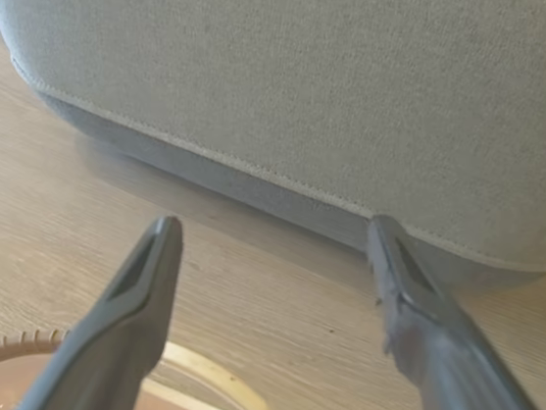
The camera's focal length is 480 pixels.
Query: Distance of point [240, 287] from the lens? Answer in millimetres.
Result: It's about 470 millimetres away.
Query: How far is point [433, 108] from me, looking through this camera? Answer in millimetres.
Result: 302 millimetres, roughly.
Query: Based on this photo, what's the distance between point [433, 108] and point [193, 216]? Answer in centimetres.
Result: They're about 29.8 centimetres apart.
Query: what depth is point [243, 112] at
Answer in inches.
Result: Maybe 14.6 inches.
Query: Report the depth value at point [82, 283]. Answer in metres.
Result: 0.454 metres, roughly.
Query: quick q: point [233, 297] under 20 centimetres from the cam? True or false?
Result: False
